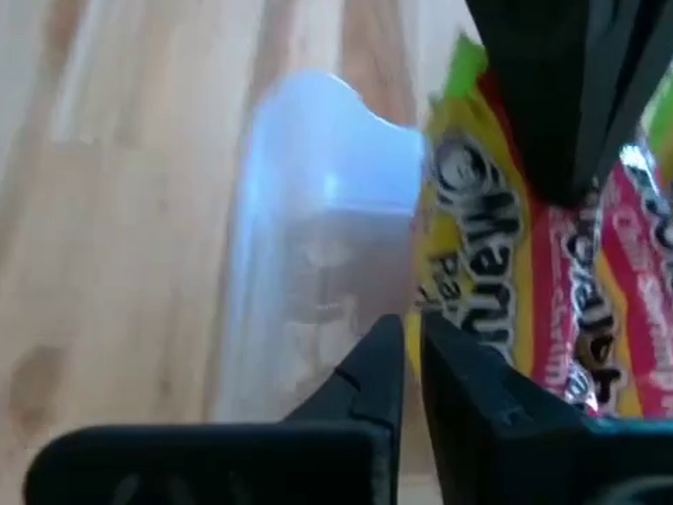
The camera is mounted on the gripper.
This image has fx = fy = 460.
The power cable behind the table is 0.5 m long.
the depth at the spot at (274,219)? Roughly 217 mm.
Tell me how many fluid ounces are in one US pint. 16 fluid ounces
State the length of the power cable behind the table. 0.5 m
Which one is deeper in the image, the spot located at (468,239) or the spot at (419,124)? The spot at (419,124).
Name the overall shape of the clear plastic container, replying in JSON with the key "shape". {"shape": "rounded rectangle"}
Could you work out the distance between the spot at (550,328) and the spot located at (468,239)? Roughly 28 mm.
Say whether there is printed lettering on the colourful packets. Yes, there is
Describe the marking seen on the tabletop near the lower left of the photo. dark wood knot
